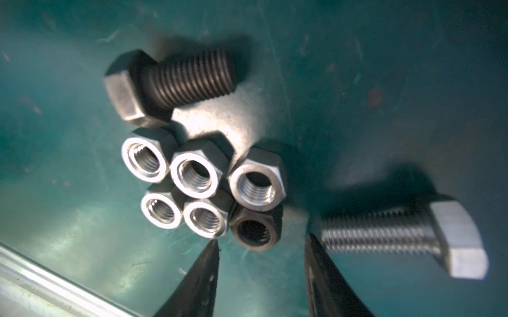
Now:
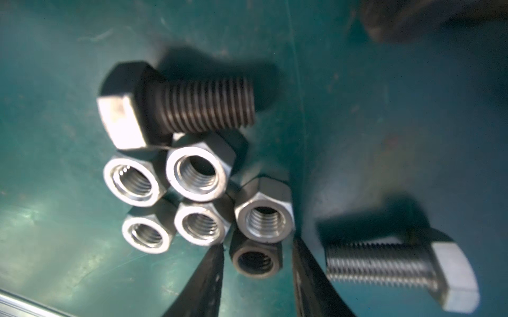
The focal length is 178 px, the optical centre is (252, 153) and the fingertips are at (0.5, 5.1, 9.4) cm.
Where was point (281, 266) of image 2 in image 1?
[280, 237]
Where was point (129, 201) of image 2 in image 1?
[141, 177]
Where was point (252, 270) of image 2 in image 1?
[252, 243]
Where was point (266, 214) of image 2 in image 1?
[259, 187]
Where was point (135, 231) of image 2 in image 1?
[151, 206]
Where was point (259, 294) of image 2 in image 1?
[269, 277]
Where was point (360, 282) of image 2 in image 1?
[358, 252]
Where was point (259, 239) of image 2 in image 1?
[254, 207]
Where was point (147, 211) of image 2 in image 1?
[161, 190]
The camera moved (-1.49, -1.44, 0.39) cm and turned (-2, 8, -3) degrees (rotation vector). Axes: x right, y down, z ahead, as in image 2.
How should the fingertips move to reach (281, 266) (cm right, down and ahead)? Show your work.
Same point in image 1: (280, 237)
Lens distortion: small
Without the rotation = (280, 237) rotated by (2, -8, 3) degrees = (251, 229)
Parallax in y = 229 − 266 = -37 px
Pixels from centre = 229 − 153 = 76 px
Depth = (focal length × move down − pixels from centre × move ahead) / parallax = (178 × (-1.44) − 76 × 0.39) / (-37) = (-256.32 − 29.64) / (-37) = -285.96 / (-37) = 7.7 cm
Right of the camera ≈ 1.3 cm
Down from the camera ≈ 4.6 cm
From the fingertips = (right, down, depth) − fingertips = (1.3, 4.6, 7.7) − (0.5, 5.1, 9.4) = (0.8, -0.5, -1.7) cm
Between the fingers? maybe
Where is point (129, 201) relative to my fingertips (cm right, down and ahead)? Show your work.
Same point in image 1: (141, 177)
Lens distortion: small
Without the rotation = (141, 177) rotated by (2, -8, 3) degrees = (102, 166)
Parallax in y = 166 − 201 = -35 px
Pixels from centre = 166 − 153 = 13 px
Depth = (focal length × move down − pixels from centre × move ahead) / parallax = (178 × (-1.44) − 13 × 0.39) / (-35) = (-256.32 − 5.07) / (-35) = -261.39 / (-35) = 7.5 cm
Right of the camera = (x − centre x) × depth / focal length = (129 − 252) × 7.5 / 178 = -5.2 cm
Down from the camera = (y − centre y) × depth / focal length = (201 − 153) × 7.5 / 178 = 2.0 cm
From the fingertips = (right, down, depth) − fingertips = (-5.2, 2.0, 7.5) − (0.5, 5.1, 9.4) = (-5.7, -3.1, -1.9) cm
Between the fingers? no
